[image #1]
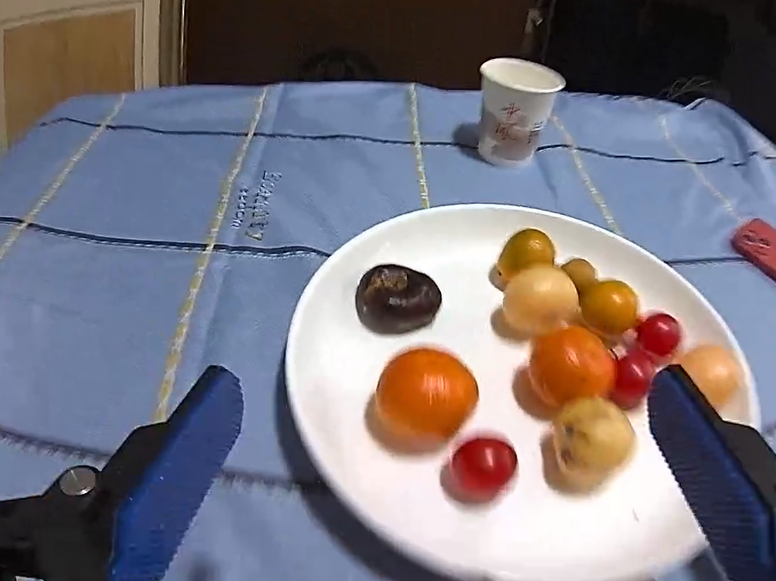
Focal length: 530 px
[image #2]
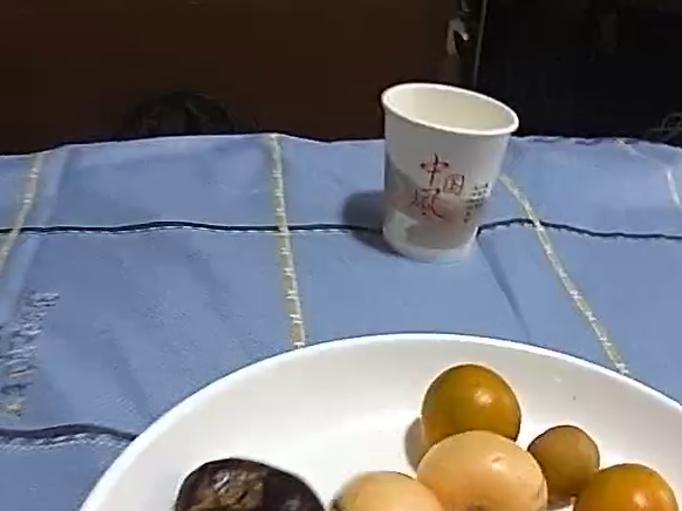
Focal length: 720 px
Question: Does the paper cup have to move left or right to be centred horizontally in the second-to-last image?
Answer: Left

